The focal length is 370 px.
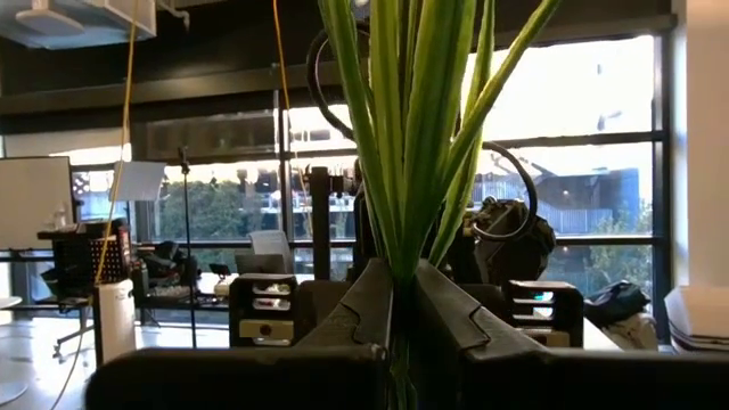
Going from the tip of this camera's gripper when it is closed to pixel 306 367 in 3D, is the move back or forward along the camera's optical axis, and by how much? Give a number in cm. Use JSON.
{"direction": "back", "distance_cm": 7.5}

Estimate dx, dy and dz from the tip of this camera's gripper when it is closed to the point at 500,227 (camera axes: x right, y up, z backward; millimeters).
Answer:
(136, -1, -297)

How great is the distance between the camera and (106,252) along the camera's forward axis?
1.929 m

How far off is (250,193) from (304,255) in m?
0.781

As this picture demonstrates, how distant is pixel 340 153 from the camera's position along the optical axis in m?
3.290

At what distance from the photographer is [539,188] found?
9.787 feet

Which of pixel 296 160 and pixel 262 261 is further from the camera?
pixel 296 160

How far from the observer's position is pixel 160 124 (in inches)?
137.82

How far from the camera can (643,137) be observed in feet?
9.213

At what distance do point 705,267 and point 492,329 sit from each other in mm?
3392

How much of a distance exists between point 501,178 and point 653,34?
1496 millimetres

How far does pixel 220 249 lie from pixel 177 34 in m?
1.998

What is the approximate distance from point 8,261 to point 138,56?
2.380 metres

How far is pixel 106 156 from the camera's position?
3.479 meters

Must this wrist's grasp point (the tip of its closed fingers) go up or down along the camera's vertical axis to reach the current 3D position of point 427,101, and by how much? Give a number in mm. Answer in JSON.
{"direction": "up", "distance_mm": 46}

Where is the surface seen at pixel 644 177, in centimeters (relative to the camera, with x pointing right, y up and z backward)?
(216.1, 24.9, -286.1)

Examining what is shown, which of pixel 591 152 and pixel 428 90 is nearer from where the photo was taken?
pixel 428 90

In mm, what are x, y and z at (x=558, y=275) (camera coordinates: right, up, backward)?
(1552, -539, -2990)

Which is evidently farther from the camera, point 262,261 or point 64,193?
point 64,193

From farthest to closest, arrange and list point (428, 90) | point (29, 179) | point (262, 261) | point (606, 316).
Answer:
point (29, 179), point (606, 316), point (262, 261), point (428, 90)

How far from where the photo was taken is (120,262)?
193.5 centimetres

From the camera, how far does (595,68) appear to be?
9.271ft

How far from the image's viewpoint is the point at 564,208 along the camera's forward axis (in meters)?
2.964

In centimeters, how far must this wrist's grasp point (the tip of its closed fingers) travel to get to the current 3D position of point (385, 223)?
1.9

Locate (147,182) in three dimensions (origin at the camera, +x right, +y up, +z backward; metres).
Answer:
(-1.937, 0.229, -3.217)

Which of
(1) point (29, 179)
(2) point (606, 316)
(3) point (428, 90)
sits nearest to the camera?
(3) point (428, 90)

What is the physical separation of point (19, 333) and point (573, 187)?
5238 millimetres
